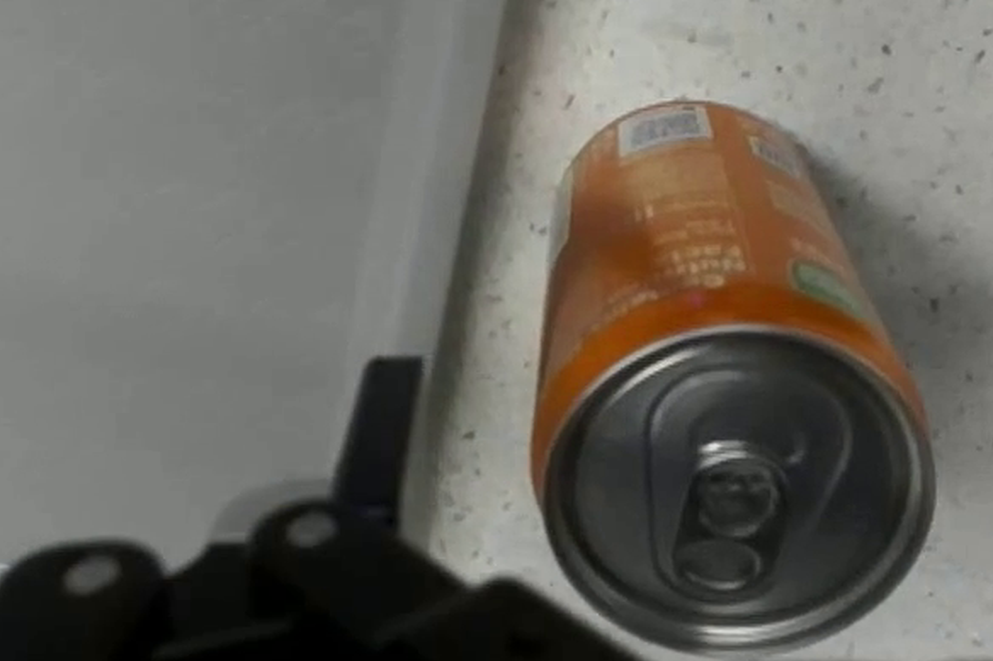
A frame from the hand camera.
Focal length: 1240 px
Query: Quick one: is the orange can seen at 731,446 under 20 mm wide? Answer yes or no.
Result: No.
